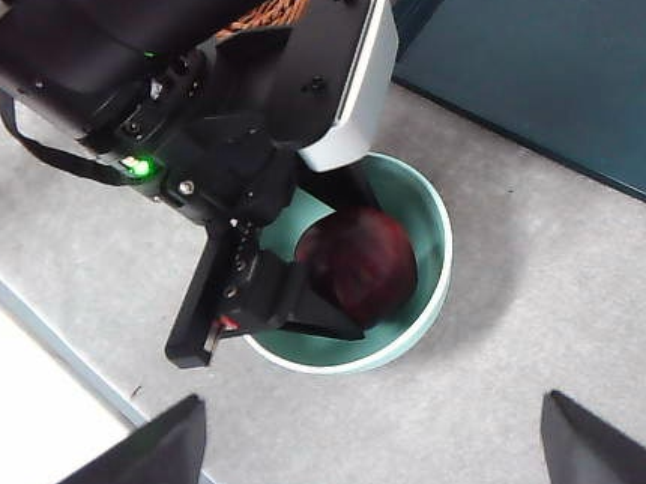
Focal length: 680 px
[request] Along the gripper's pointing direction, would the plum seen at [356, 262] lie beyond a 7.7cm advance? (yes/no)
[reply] yes
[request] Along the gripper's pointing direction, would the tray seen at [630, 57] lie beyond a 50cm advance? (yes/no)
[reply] no
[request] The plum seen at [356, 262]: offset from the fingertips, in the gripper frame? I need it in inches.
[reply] left by 0.3in, then down by 1.8in, then forward by 7.3in
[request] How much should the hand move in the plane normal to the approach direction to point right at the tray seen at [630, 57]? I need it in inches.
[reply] right by 5.9in, then up by 1.4in
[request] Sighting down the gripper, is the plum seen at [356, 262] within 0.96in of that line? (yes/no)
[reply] no
